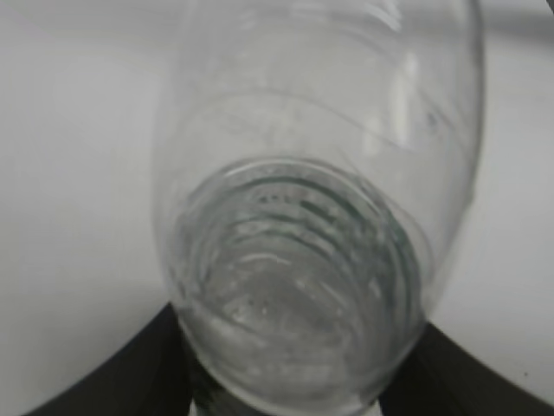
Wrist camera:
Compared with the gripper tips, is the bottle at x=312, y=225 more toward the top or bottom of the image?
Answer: top
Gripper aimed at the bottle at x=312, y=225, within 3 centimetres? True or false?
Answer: true
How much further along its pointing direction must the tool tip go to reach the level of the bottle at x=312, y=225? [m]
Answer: 0.081 metres
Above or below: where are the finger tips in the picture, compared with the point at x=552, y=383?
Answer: above
